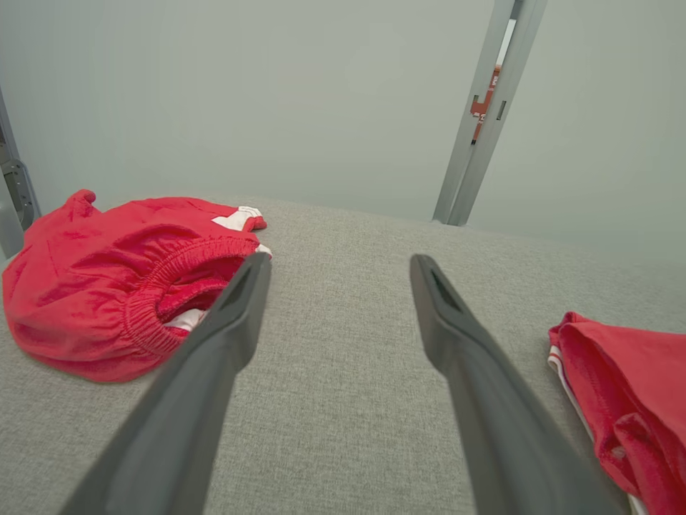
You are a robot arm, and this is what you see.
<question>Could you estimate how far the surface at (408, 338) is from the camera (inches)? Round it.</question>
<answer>11 inches.</answer>
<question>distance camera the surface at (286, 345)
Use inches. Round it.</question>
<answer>10 inches.</answer>
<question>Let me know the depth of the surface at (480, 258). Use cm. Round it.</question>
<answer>39 centimeters.</answer>
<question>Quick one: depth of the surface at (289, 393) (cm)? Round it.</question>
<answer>22 centimeters.</answer>
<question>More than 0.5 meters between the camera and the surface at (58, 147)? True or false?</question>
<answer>True.</answer>
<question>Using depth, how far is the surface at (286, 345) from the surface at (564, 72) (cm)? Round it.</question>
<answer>69 centimeters.</answer>
